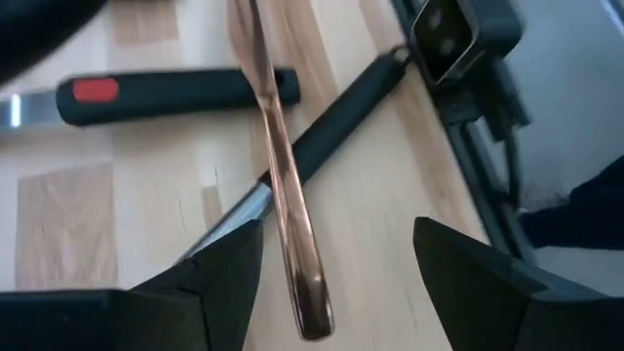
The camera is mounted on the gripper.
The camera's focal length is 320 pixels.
Prompt: which way should the gripper go, right or left, to give the silver blade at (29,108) more room?
Response: Right.

Prompt: in this photo, which way does the silver blade have to slide to end up at the black handle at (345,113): right or left?
Response: Right.

Prompt: Would going 100 millimeters forward leave the gripper's fingertips short of the silver blade?
Response: No.

